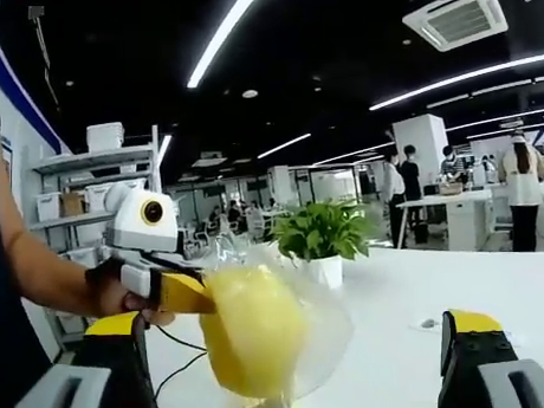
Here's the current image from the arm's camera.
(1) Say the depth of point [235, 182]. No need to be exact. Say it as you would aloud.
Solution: Five hundred sixty-five centimetres
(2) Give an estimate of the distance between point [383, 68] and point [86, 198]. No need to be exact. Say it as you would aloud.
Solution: Three hundred eighty-six centimetres
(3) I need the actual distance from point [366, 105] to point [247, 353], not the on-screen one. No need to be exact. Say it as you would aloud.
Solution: Four hundred seventy-two centimetres
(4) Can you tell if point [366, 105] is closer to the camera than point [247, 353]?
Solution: No
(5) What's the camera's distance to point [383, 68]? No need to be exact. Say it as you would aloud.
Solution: Two hundred eighty-three centimetres
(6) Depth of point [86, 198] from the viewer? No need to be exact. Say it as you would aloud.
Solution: One hundred eighty-seven centimetres
